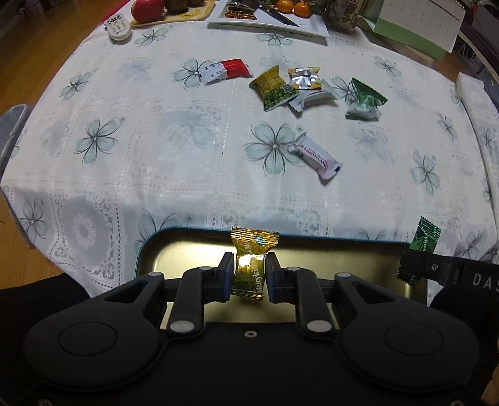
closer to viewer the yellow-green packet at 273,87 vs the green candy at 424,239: green candy
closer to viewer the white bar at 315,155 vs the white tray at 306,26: white bar
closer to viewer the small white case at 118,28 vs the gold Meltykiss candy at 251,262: gold Meltykiss candy
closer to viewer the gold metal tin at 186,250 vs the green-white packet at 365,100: gold metal tin
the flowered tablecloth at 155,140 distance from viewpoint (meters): 0.274
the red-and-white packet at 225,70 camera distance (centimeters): 30.8
